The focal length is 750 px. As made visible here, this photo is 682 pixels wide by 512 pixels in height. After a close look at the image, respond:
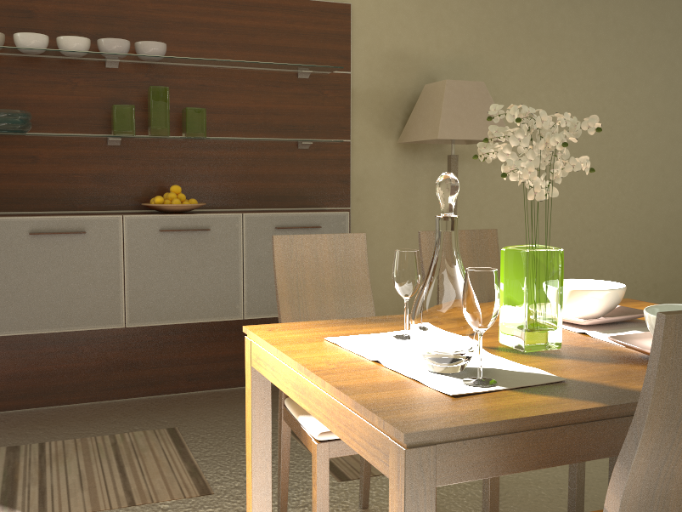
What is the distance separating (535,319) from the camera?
72.1 inches

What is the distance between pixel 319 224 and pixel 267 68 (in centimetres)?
93

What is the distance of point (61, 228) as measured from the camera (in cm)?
363

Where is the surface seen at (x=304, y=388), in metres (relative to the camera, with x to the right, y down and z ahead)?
(-0.08, 0.30, 1.71)

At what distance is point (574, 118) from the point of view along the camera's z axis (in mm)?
1780

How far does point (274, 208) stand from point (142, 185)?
0.77 m

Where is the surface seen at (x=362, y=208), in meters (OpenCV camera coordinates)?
(0.13, -0.29, 4.66)

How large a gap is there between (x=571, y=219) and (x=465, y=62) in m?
1.35

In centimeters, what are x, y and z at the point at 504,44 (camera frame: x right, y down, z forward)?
(107, -138, 494)

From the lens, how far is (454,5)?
4.77 m

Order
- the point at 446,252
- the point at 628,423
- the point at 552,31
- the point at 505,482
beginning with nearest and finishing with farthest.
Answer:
1. the point at 628,423
2. the point at 446,252
3. the point at 505,482
4. the point at 552,31

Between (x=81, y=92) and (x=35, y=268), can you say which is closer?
(x=35, y=268)

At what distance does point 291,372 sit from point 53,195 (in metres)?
2.61

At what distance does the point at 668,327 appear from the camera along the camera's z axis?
1.07 m

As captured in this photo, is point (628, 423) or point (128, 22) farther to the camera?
point (128, 22)

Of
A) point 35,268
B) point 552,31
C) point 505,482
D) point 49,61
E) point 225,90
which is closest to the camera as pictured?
point 505,482

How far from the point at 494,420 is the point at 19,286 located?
2.90 meters

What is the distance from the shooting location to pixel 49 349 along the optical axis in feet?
13.1

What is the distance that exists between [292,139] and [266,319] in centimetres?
107

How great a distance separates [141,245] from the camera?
378 centimetres

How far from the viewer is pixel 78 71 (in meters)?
3.91

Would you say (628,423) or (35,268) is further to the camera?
(35,268)

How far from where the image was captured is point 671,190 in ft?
18.4
